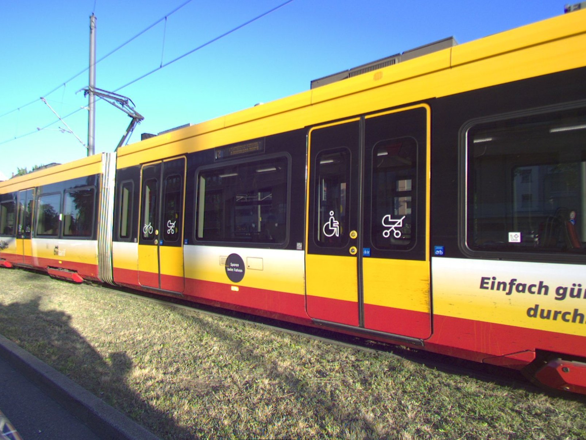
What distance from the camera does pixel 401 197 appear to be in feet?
12.7

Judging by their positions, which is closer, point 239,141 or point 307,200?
point 307,200

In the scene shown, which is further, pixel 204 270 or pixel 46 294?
pixel 46 294

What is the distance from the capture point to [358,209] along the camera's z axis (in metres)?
4.28

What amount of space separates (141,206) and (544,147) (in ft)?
22.4

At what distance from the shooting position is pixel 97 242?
8279 millimetres

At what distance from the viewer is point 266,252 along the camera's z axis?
4.98 m

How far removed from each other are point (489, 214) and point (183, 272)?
4.61 meters

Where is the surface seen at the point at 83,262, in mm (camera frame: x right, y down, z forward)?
(-5118, 1009, 8616)

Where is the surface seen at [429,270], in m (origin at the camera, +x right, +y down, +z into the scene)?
(1.33, 0.48, 3.68)

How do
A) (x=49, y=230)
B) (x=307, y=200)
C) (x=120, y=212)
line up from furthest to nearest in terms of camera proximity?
(x=49, y=230)
(x=120, y=212)
(x=307, y=200)

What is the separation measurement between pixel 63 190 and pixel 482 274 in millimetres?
9998

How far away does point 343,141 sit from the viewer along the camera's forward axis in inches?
169

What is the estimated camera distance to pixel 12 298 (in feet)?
23.5

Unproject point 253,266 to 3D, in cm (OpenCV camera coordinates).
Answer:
(-56, 64, 511)

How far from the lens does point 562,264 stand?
3079 millimetres

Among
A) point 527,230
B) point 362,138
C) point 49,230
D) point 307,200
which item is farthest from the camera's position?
point 49,230

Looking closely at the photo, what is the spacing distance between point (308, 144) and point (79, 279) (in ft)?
24.7

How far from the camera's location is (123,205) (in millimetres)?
7807

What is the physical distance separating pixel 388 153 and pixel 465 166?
1574 mm

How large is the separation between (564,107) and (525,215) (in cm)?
90

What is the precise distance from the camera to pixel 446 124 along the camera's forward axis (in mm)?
3664

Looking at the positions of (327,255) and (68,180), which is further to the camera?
(68,180)
